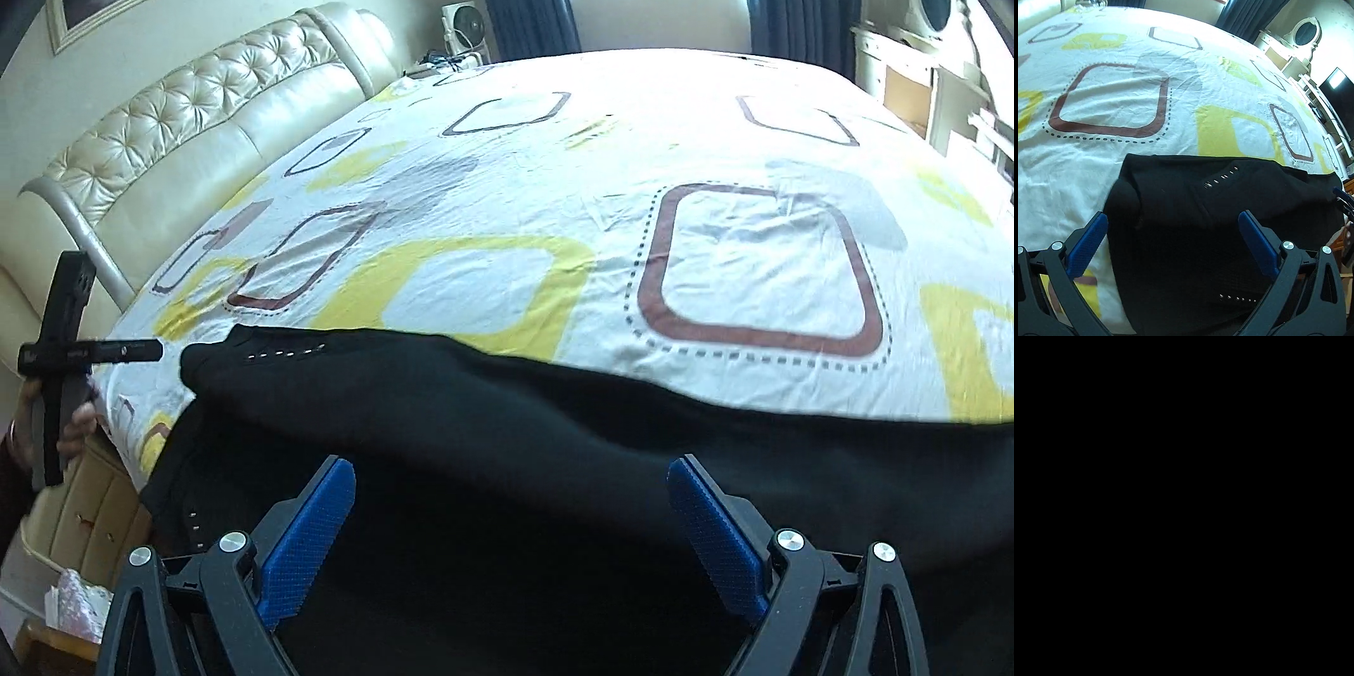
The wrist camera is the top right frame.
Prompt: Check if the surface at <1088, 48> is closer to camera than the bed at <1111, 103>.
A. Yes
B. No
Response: B

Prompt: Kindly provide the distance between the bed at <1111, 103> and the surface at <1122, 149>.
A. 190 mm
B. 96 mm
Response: B

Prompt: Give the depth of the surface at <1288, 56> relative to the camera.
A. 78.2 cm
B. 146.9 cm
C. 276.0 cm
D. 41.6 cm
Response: B

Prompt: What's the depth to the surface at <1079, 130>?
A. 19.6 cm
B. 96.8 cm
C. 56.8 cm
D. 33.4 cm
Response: A

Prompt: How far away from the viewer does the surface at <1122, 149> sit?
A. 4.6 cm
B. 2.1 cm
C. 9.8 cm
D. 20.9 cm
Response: D

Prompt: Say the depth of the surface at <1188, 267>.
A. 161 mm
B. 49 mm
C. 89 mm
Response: A

